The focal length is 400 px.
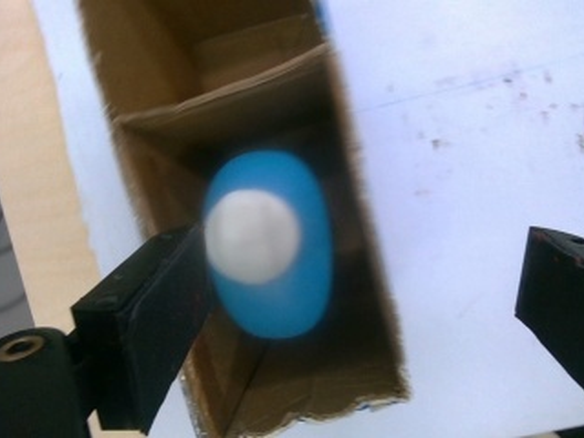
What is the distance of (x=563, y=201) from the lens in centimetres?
30.6

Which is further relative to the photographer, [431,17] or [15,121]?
[15,121]

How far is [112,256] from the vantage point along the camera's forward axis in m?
0.36

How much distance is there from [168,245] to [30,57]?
1.242 feet

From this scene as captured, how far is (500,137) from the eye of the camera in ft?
1.02

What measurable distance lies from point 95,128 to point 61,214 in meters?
0.09

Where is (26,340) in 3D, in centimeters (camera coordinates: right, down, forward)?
(-4.3, 2.0, 6.7)

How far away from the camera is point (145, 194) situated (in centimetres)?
17.8

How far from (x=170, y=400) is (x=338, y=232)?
204 millimetres

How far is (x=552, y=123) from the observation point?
0.30m

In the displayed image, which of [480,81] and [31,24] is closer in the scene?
[480,81]

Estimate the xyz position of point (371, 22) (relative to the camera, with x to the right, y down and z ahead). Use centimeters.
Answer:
(6.5, -16.0, 31.8)

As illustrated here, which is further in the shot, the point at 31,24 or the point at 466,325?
the point at 31,24

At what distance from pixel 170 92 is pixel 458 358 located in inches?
11.66

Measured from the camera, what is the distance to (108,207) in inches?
14.10

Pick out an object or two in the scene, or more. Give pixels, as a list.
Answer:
- blue bottle (278, 265)

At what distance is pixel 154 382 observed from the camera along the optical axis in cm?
7.6

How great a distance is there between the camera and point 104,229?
36.0 centimetres
